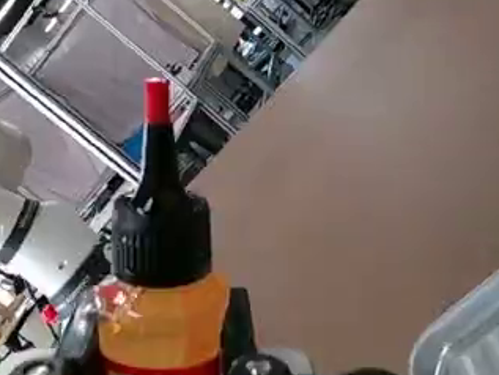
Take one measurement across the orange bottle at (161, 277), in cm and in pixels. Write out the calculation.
True size ~ 2.3 cm
Edge pixels: (114, 277), (219, 277)
Apparent size = 219 - 114 = 105 px
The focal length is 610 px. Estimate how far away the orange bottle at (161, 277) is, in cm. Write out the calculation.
Depth = focal length * true size / apparent size = 610 * 2.3 / 105 = 13.4 cm
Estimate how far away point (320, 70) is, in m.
1.16
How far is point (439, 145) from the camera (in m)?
0.55
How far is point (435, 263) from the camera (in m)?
0.43
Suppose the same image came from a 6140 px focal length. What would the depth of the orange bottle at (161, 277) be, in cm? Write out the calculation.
Depth = focal length * true size / apparent size = 6140 * 2.3 / 105 = 134.5 cm
